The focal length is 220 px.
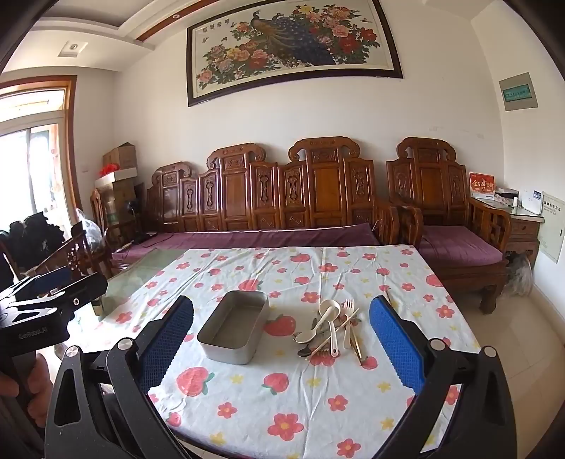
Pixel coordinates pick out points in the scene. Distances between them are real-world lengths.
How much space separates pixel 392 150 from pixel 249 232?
4.012 ft

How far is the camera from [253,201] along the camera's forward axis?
1636mm

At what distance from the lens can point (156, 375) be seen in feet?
0.223

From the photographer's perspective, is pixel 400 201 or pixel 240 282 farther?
pixel 400 201

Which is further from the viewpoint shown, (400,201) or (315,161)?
(315,161)

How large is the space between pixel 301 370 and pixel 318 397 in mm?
74

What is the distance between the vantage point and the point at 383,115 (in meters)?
1.282

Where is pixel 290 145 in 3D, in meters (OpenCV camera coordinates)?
(0.069, -0.697, 1.533)

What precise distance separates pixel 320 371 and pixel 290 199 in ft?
4.317

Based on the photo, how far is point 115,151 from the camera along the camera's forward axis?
1657mm

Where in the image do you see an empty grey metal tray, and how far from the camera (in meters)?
(233, 327), 0.512 meters

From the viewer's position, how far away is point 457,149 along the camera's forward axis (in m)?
1.179

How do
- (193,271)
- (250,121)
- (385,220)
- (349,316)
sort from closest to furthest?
(349,316) < (193,271) < (385,220) < (250,121)

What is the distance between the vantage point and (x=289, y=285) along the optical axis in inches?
26.69

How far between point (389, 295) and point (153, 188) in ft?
7.180

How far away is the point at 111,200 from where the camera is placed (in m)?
1.611

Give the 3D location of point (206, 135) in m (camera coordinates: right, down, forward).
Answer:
(-0.648, -0.887, 1.648)

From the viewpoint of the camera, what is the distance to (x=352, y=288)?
61.9 cm
